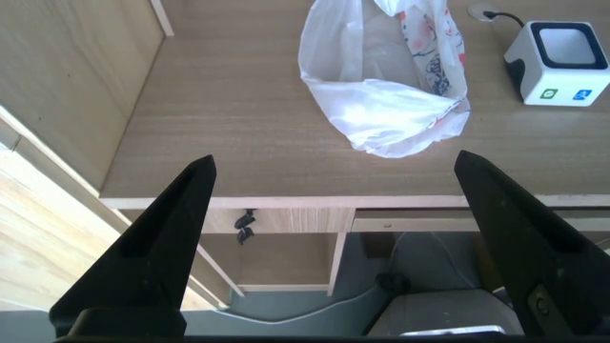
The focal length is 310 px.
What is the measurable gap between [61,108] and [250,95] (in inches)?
8.81

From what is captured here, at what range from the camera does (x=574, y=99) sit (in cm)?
43.0

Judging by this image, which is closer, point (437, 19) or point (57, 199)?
point (57, 199)

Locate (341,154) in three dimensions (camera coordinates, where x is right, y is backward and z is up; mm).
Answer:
(51, -400, 32)

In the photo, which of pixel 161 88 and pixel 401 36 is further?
pixel 401 36

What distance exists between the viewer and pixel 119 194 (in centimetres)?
37.5

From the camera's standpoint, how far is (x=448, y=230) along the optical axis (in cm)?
48.9

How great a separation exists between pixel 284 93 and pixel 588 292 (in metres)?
0.429

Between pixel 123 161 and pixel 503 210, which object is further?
pixel 123 161

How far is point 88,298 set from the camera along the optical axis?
0.069 meters

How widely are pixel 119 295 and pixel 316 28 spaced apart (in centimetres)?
49.1

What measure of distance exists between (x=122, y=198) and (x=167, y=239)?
333 mm

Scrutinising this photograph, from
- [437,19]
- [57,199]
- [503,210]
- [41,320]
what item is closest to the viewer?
[503,210]

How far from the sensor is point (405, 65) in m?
0.484

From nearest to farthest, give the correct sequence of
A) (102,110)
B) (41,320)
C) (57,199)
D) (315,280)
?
(57,199) < (102,110) < (315,280) < (41,320)

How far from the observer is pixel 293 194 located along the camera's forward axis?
0.370 metres

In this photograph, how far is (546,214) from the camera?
0.087 m

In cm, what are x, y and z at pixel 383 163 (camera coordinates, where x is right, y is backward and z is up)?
(10.2, -39.3, 2.1)

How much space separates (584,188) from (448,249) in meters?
0.707

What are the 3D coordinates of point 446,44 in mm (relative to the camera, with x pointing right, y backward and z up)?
(190, -410, 178)

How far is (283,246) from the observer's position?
932 mm

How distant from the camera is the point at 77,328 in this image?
6.2cm

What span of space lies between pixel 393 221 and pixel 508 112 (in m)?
0.222
